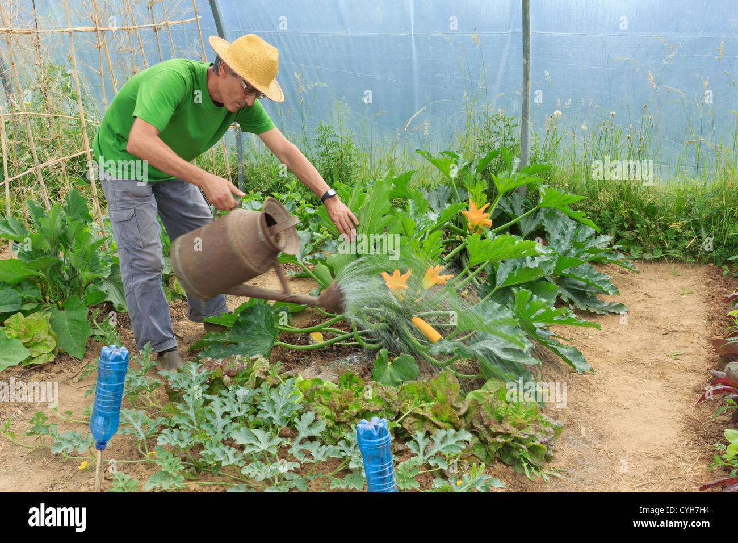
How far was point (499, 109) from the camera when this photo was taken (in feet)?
17.8

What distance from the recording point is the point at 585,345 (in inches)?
138

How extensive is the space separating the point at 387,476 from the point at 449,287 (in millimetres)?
1562

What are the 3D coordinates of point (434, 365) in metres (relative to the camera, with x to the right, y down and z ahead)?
(0.32, 0.45, 2.89)

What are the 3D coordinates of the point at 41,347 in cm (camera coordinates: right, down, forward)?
(-169, 39, 309)

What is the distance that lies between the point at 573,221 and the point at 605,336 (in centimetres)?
92

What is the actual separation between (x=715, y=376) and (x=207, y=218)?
2606 millimetres

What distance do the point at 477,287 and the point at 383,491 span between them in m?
2.05

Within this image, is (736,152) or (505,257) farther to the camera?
(736,152)

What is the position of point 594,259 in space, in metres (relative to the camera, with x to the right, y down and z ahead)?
(1.62, -0.08, 4.30)

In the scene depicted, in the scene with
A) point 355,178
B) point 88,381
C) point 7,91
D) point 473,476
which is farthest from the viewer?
point 355,178

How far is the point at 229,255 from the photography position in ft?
7.59

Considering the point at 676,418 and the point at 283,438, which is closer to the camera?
the point at 283,438

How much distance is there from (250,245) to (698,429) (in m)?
2.11

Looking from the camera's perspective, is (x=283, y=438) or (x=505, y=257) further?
(x=505, y=257)

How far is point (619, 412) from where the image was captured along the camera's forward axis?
9.36 ft

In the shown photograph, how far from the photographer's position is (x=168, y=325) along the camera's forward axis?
9.82ft

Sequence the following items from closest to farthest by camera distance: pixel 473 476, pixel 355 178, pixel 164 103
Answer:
pixel 473 476, pixel 164 103, pixel 355 178

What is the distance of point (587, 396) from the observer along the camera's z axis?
2.99 meters

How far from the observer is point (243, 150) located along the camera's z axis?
18.3 ft

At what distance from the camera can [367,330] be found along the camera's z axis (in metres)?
3.05

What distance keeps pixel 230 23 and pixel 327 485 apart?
498 centimetres

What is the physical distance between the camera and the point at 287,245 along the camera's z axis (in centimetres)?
238
